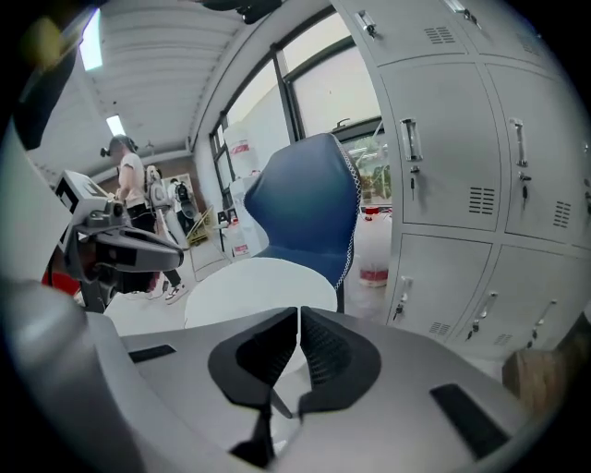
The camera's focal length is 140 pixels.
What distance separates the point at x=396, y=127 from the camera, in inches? 10.2 in
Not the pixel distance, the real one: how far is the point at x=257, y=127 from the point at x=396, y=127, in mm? 2063 mm
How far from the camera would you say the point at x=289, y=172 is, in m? 0.457 m
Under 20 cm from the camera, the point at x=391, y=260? no
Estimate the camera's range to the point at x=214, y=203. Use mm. 3159 mm
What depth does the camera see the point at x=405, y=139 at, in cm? 25.7 cm
